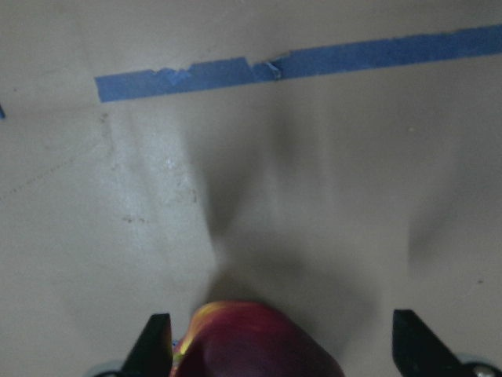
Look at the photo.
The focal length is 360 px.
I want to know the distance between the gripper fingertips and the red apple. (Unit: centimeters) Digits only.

2.1

